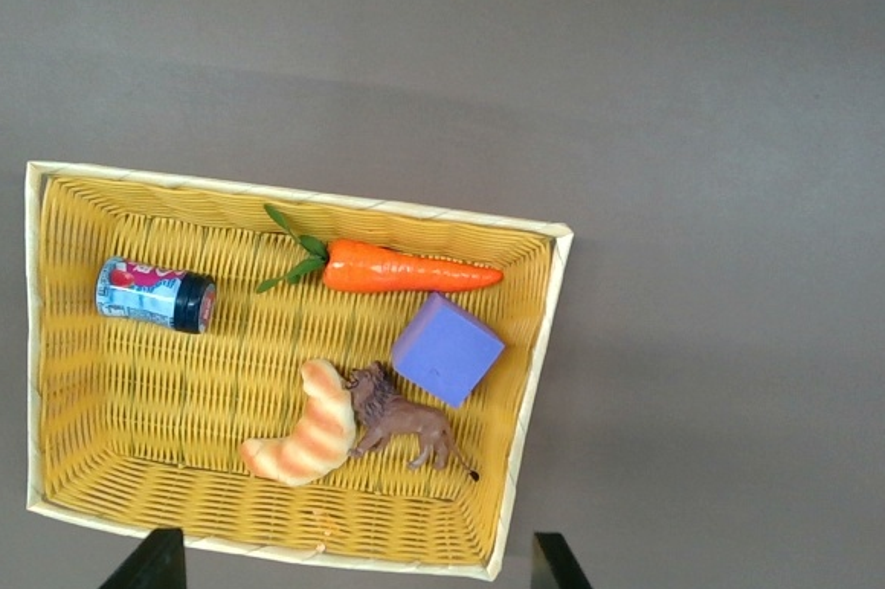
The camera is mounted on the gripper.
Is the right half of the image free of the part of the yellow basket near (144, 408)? yes
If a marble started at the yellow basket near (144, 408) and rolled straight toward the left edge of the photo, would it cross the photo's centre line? no
